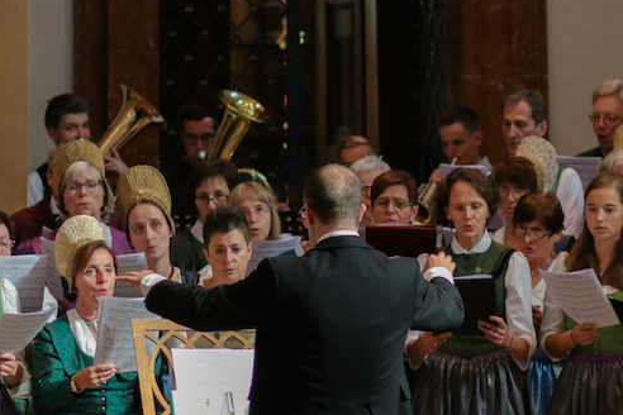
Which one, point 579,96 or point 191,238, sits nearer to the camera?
point 191,238

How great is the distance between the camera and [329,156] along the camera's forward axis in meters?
21.1

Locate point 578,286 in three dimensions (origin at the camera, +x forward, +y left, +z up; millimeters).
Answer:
(9101, -825, -245)

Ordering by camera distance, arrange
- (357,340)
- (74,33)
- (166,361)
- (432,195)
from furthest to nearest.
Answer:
(74,33), (432,195), (166,361), (357,340)

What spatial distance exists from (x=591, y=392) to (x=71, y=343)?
66.7 inches

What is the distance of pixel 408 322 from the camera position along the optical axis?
7.38m

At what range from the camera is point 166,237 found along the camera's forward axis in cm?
1013

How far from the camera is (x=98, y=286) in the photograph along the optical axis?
367 inches

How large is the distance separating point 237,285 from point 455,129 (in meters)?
5.92

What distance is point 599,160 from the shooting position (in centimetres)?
1199

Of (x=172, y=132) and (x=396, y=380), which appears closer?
(x=396, y=380)

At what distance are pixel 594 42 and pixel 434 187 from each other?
185 inches

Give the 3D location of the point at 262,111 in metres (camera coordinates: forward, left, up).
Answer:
(13.80, 0.23, 0.45)

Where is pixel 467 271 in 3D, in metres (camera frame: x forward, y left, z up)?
(9.88, -0.53, -0.22)

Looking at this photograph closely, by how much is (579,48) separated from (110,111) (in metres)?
2.60

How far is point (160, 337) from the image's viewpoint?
8377 millimetres

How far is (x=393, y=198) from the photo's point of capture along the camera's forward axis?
1057 cm

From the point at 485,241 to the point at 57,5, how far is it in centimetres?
591

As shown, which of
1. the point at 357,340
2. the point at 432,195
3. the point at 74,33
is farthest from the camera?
the point at 74,33

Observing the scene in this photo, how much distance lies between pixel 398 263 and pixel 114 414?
6.86 ft

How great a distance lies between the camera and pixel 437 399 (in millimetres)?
9759

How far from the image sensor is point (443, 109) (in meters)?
16.1
